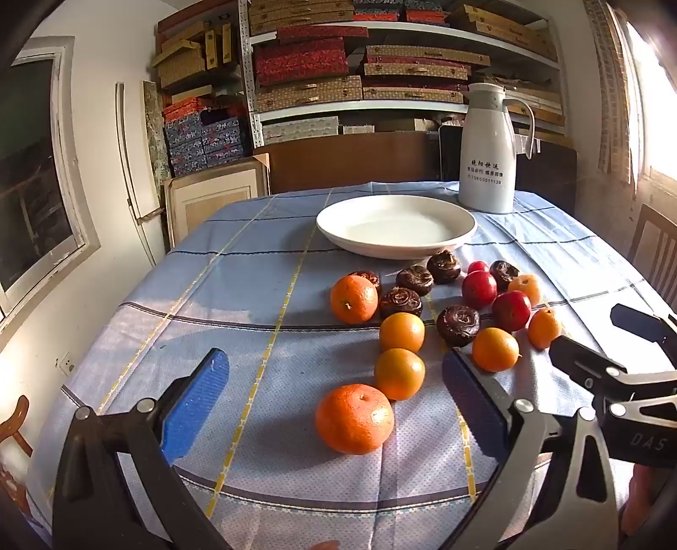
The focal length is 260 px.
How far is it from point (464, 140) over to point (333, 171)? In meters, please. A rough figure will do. 0.85 m
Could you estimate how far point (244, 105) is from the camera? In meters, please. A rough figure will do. 1.17 m
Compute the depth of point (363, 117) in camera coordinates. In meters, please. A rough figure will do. 1.20 m
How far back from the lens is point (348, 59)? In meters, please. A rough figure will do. 1.12 m
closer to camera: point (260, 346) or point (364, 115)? Point (260, 346)
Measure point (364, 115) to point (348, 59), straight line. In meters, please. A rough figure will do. 0.42 m
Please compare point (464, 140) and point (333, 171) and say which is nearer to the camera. Point (464, 140)
